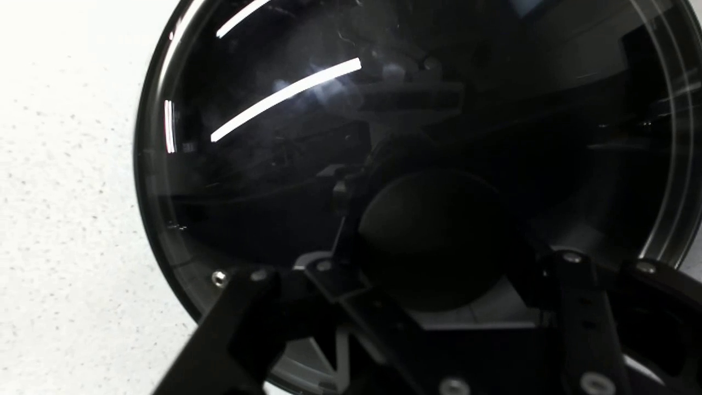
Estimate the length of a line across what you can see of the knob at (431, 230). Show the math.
True size: about 5.1 cm
Edges: (424, 172), (442, 309)
Apparent size = sqrt((442 - 424)^2 + (309 - 172)^2) = 138 px
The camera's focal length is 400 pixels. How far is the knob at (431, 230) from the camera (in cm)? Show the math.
Distance = focal length * true size / apparent size = 400 * 5.1 / 138 = 14.8 cm
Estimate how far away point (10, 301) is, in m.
0.298
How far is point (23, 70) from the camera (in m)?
0.245
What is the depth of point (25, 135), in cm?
25.8
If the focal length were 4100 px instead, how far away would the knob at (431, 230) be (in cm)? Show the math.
Distance = focal length * true size / apparent size = 4100 * 5.1 / 138 = 151.5 cm
